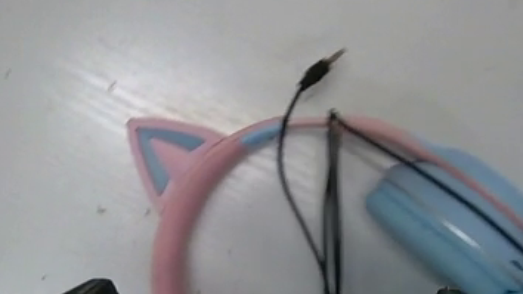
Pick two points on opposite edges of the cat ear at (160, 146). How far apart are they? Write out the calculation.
Physical size: about 4.0 cm
Endpoints: (130, 120), (185, 167)
Apparent size = sqrt((185 - 130)^2 + (167 - 120)^2) = 72 px
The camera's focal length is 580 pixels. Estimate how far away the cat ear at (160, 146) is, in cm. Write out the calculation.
Distance = focal length * physical size / apparent size = 580 * 4.0 / 72 = 32.2 cm
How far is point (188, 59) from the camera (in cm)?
32.0
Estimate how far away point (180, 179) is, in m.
0.324
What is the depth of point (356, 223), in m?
0.331
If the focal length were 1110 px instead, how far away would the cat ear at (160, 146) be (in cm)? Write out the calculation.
Distance = focal length * physical size / apparent size = 1110 * 4.0 / 72 = 61.7 cm
